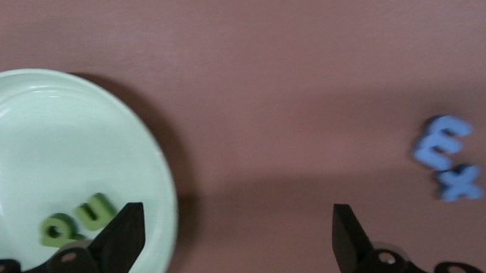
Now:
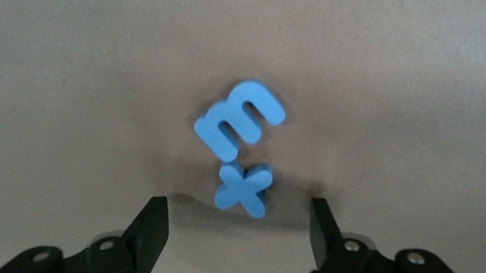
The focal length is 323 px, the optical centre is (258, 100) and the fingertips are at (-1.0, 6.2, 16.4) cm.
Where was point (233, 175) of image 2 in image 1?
[450, 177]
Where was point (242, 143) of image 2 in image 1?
[449, 155]
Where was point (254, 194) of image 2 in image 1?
[471, 183]
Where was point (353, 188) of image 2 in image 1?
out of view
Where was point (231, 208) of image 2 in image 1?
[456, 198]
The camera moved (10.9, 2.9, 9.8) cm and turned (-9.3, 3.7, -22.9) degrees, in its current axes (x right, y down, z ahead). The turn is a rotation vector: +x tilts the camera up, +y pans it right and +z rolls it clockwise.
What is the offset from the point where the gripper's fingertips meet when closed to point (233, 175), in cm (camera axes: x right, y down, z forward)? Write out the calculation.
Match in image 1: (450, 177)
Lens distortion: small
Without the rotation = (450, 177) rotated by (9.3, -3.7, 22.9) degrees = (385, 182)
Disparity in x = 385 - 233 = 152 px
Pixels from centre = 385 - 258 = 127 px
Depth = (focal length × move right - pixels from centre × move ahead) / disparity = (323 × 10.9 - 127 × 9.8) / 152 = (3520.7 - 1244.6) / 152 = 2276.1 / 152 = 15.0 cm
Right of the camera = (x - centre x) × depth / focal length = (233 - 258) × 15.0 / 323 = -1.2 cm
Down from the camera = (y - centre y) × depth / focal length = (175 - 100) × 15.0 / 323 = 3.5 cm
From the fingertips = (right, down, depth) - fingertips = (-1.2, 3.5, 15.0) - (-1.0, 6.2, 16.4) = (-0.2, -2.7, -1.4) cm
Between the fingers? no
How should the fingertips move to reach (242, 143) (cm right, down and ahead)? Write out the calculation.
Match in image 1: (449, 155)
Lens distortion: small
Without the rotation = (449, 155) rotated by (9.3, -3.7, 22.9) degrees = (393, 164)
Disparity in x = 393 - 242 = 151 px
Pixels from centre = 393 - 258 = 135 px
Depth = (focal length × move right - pixels from centre × move ahead) / disparity = (323 × 10.9 - 135 × 9.8) / 151 = (3520.7 - 1323) / 151 = 2197.7 / 151 = 14.6 cm
Right of the camera = (x - centre x) × depth / focal length = (242 - 258) × 14.6 / 323 = -0.7 cm
Down from the camera = (y - centre y) × depth / focal length = (143 - 100) × 14.6 / 323 = 1.9 cm
From the fingertips = (right, down, depth) - fingertips = (-0.7, 1.9, 14.6) - (-1.0, 6.2, 16.4) = (0.3, -4.3, -1.8) cm
Between the fingers? no
